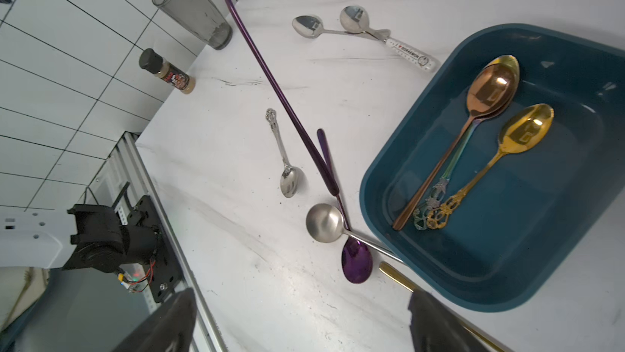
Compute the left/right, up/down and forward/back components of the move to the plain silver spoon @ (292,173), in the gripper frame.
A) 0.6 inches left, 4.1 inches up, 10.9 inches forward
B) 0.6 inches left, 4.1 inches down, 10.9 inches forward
B)
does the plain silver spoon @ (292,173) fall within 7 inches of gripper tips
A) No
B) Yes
A)
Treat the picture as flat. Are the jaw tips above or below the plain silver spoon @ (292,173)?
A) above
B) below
B)
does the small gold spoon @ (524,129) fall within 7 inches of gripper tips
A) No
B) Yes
A)
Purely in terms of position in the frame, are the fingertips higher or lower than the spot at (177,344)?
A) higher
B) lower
A)
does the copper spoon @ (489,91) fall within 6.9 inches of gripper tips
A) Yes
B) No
B)
